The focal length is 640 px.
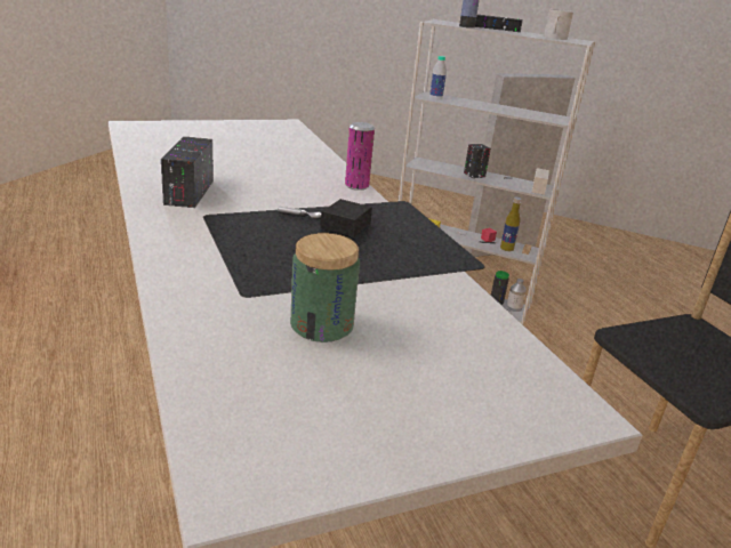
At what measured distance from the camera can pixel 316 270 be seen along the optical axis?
0.789 meters

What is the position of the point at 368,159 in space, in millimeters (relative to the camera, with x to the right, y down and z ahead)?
(6, -239, 1332)

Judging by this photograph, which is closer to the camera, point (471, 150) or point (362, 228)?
point (362, 228)

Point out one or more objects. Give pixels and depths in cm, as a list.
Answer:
- can [359, 155]: 132.1 cm
- jar [324, 287]: 79.5 cm
- box [346, 217]: 112.7 cm

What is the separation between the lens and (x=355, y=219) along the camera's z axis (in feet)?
3.687

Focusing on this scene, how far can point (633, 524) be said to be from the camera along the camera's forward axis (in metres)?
1.845

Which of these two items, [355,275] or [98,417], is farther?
[98,417]

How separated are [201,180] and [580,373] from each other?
1808 millimetres

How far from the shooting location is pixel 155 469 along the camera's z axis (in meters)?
1.864

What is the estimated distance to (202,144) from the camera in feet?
4.096

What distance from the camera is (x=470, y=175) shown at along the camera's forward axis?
2.667 meters

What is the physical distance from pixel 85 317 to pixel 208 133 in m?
1.257

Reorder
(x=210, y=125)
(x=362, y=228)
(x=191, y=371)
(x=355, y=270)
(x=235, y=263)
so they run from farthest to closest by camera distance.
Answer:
(x=210, y=125) > (x=362, y=228) > (x=235, y=263) > (x=355, y=270) > (x=191, y=371)

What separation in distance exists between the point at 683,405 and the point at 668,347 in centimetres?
27.1

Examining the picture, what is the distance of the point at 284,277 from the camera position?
98.3 centimetres

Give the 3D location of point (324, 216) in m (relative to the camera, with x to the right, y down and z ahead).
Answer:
(-0.072, -0.103, 1.144)

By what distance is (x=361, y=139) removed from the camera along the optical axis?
1.306 meters

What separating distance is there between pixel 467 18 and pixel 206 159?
5.033 ft
